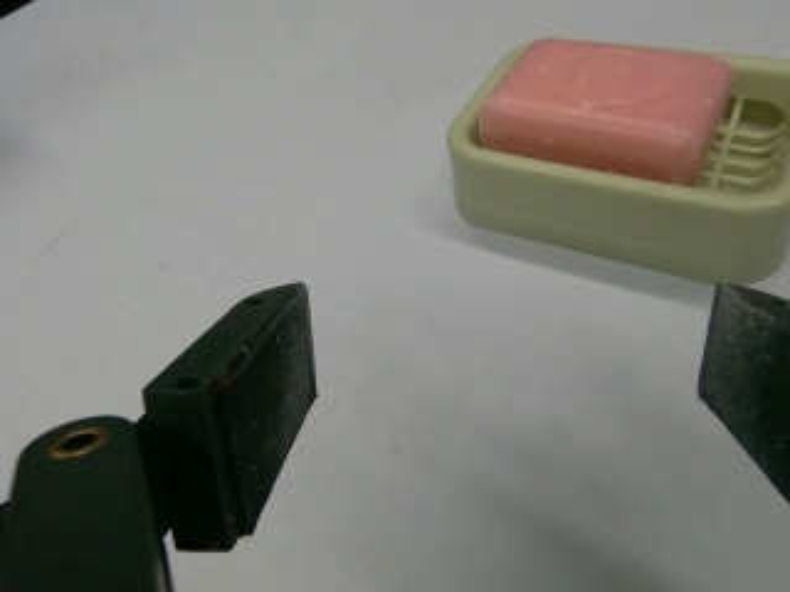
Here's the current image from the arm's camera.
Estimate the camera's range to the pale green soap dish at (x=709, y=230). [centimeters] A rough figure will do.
about 16 cm
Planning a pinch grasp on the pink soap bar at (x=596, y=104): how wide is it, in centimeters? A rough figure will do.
about 7 cm
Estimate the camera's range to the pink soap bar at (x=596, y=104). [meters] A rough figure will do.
about 0.18 m
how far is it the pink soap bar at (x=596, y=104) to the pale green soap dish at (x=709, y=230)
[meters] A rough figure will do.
about 0.05 m
